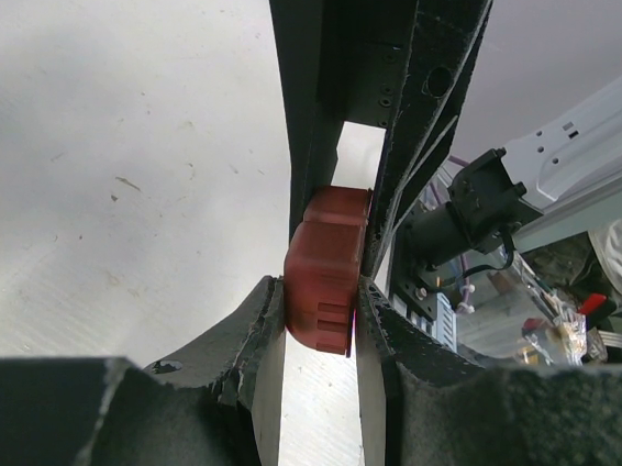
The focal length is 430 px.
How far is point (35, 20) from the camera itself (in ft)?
0.92

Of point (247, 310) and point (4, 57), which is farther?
point (4, 57)

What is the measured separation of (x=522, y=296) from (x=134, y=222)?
0.77 meters

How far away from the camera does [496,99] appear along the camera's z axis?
699mm

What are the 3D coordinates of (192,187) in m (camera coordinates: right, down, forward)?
(-0.084, -0.032, 0.308)

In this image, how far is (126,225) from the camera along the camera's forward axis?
0.26 meters

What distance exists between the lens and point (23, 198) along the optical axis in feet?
0.72

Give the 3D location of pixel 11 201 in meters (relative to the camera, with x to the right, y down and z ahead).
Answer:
(-0.148, -0.016, 0.215)

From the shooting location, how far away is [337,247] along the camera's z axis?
0.13 m

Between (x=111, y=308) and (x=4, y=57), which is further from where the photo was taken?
(x=4, y=57)

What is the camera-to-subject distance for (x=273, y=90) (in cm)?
46.3

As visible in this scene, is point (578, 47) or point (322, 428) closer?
point (322, 428)

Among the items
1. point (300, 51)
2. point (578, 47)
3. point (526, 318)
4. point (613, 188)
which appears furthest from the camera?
point (526, 318)

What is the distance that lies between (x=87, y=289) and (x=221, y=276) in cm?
8.6

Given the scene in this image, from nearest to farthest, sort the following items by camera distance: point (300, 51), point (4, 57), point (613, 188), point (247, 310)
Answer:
point (247, 310) < point (300, 51) < point (4, 57) < point (613, 188)

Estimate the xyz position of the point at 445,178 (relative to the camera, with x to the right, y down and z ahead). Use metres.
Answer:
(0.223, -0.090, 0.706)

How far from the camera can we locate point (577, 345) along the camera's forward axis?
2.576 ft

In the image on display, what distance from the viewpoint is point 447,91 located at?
0.443ft

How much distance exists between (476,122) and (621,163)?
25.4 centimetres

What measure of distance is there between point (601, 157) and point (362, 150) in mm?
269

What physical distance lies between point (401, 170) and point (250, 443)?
0.10 metres

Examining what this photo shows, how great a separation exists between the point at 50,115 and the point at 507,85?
2.156 feet

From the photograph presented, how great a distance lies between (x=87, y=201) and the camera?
244 mm
